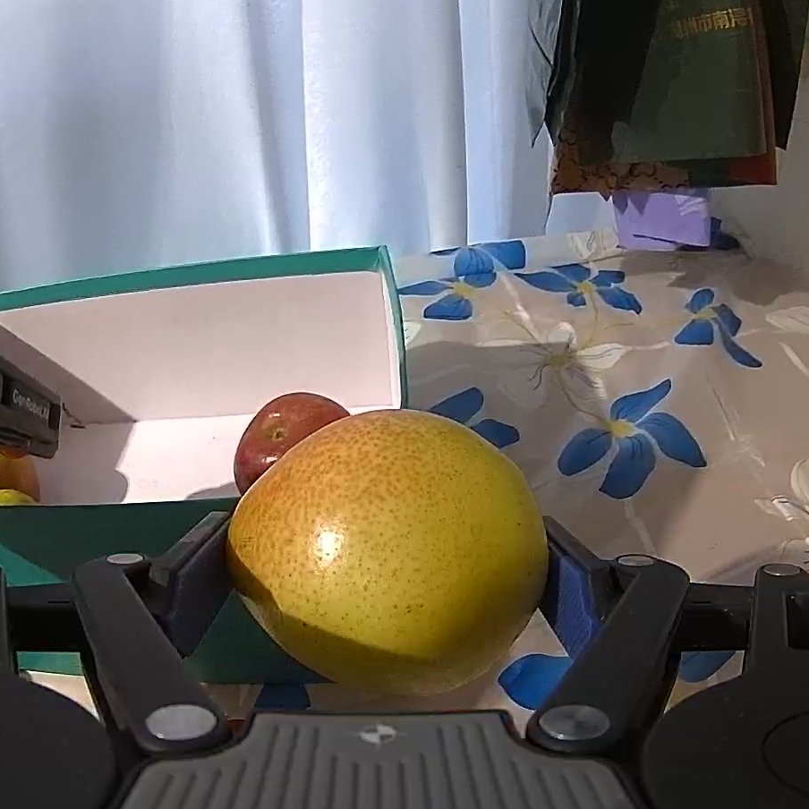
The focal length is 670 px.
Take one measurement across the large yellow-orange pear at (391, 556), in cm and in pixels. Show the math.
Actual size ≈ 5.1 cm
Edge pixels: (296, 659), (494, 446)
Size in pixels = √((494 − 296)² + (659 − 446)²) = 291 px
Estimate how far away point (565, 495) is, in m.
0.331
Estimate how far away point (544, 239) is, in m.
0.586
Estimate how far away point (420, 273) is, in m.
0.566
